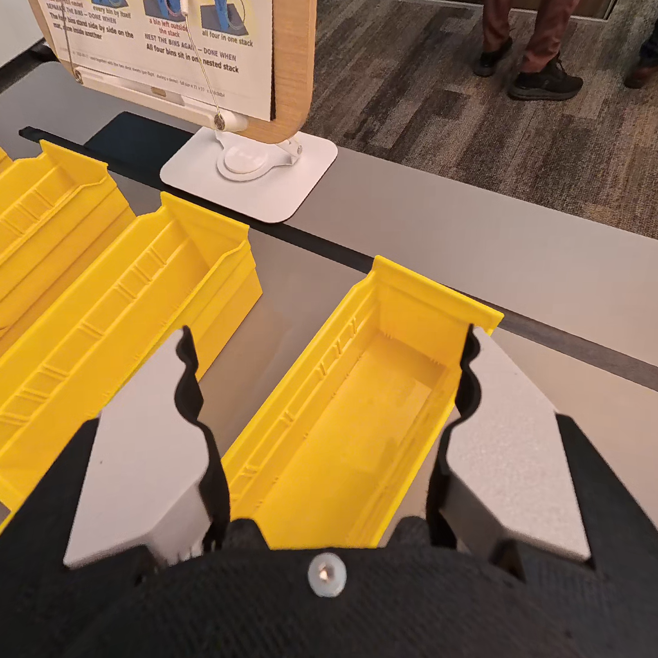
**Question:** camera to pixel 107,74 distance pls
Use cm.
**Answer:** about 35.1 cm

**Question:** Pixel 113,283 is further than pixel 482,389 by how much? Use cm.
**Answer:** about 22.3 cm

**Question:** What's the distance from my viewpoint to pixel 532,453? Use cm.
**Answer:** about 7.2 cm

